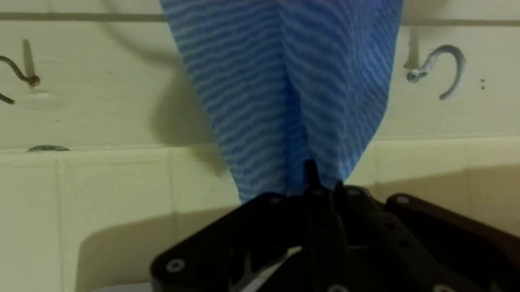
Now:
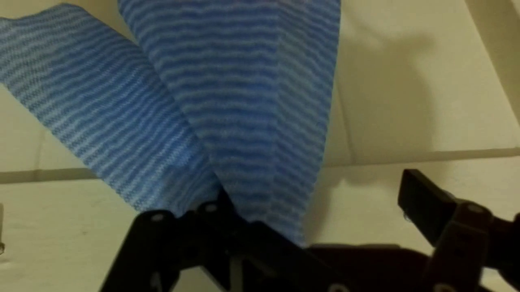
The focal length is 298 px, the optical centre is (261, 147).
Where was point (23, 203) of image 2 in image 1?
[48, 40]
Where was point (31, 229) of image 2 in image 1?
[60, 65]
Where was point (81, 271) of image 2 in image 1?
[111, 105]
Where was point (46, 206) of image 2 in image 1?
[70, 44]
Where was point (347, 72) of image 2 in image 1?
out of view
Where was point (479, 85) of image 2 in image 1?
out of view
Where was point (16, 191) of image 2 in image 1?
[39, 28]
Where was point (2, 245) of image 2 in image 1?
[37, 78]
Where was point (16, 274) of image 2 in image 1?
[55, 103]
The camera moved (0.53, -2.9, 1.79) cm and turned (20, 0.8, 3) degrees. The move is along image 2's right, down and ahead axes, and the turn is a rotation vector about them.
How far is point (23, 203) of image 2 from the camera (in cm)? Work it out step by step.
Match in image 1: (48, 40)
Lens distortion: small
Without the rotation = (48, 40) rotated by (-20, -0.8, -3) degrees = (51, 158)
Shift in y = 158 - 203 = -45 px
Pixels from centre = 158 - 147 = 11 px
Depth = (focal length · move down - pixels from centre · move ahead) / shift = (298 · (-2.9) - 11 · 1.79) / (-45) = (-864.2 - 19.69) / (-45) = -883.89 / (-45) = 19.6 cm
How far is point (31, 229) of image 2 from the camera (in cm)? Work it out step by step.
Match in image 1: (60, 65)
Lens distortion: small
Without the rotation = (60, 65) rotated by (-20, -0.8, -3) degrees = (58, 181)
Shift in y = 181 - 229 = -48 px
Pixels from centre = 181 - 147 = 34 px
Depth = (focal length · move down - pixels from centre · move ahead) / shift = (298 · (-2.9) - 34 · 1.79) / (-48) = (-864.2 - 60.86) / (-48) = -925.06 / (-48) = 19.3 cm
